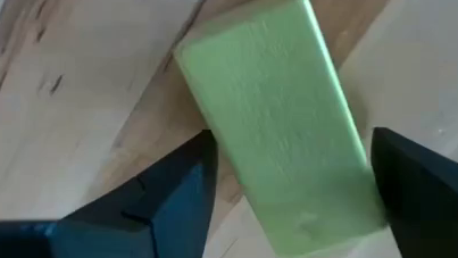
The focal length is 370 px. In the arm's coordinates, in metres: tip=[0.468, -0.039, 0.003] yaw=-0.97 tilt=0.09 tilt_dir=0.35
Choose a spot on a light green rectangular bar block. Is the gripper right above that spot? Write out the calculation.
Light green rectangular bar block: at (280, 164)
Going straight down, the gripper lands at: (299, 143)
Offset right in the picture ≈ -0.006 m
Offset up in the picture ≈ 0.003 m
Picture right, in the arm's axes = (cos(yaw), sin(yaw)) = (cos(-0.97), sin(-0.97)) = (0.565, -0.825)
Picture up, in the arm's axes = (-sin(yaw), cos(yaw)) = (0.825, 0.565)
Move = offset right × picture right + offset up × picture up = -0.006 × (0.565, -0.825) + 0.003 × (0.825, 0.565) = (-0.001, 0.007) m
Target = tip + move = (0.468, -0.039) + (-0.001, 0.007) = (0.467, -0.032) m
Distance to move = √((-0.001)² + 0.007²) = 0.007 m
Lined up (within 0.02 m)? 0.007 < 0.02, so yes
